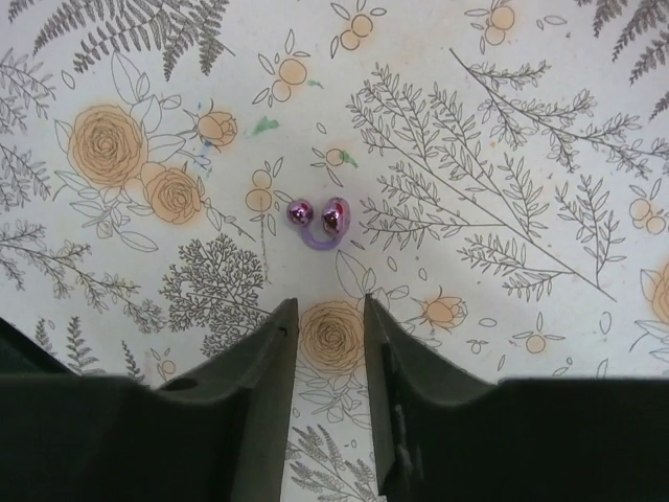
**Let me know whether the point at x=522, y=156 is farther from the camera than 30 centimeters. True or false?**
False

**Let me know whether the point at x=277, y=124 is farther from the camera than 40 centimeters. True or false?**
False

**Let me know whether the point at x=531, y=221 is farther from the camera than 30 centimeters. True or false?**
False

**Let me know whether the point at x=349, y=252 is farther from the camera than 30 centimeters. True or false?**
False

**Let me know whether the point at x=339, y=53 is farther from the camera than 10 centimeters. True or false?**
True

